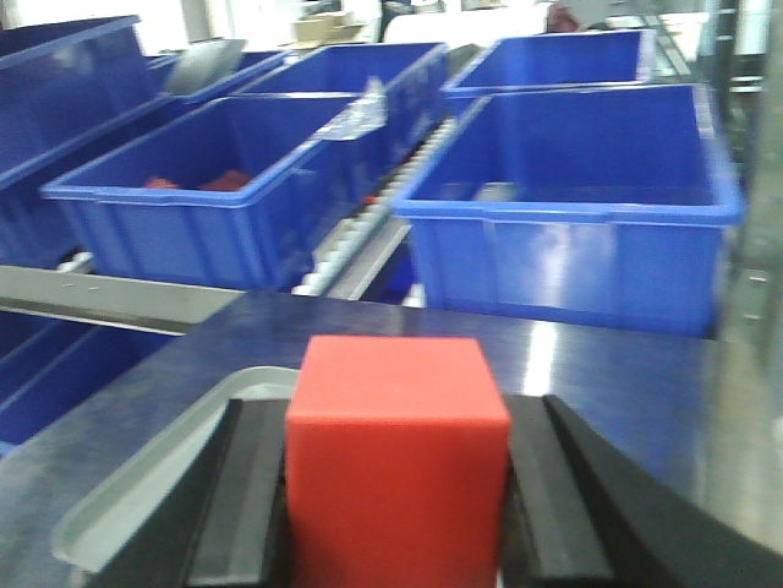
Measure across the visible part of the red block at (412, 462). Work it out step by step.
True span ≈ 3.2 cm
Edges: (285, 460), (508, 464)
Span in pixels = √((508 - 285)² + (464 - 460)²) = 223 px
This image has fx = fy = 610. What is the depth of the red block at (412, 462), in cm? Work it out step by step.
Distance = focal length · true span / span in pixels = 610 · 3.2 / 223 = 8.8 cm
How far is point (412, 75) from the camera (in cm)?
125.8
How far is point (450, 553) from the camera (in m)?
0.09
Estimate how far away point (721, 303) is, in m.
0.68
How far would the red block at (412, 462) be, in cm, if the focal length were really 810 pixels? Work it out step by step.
Distance = focal length · true span / span in pixels = 810 · 3.2 / 223 = 11.6 cm
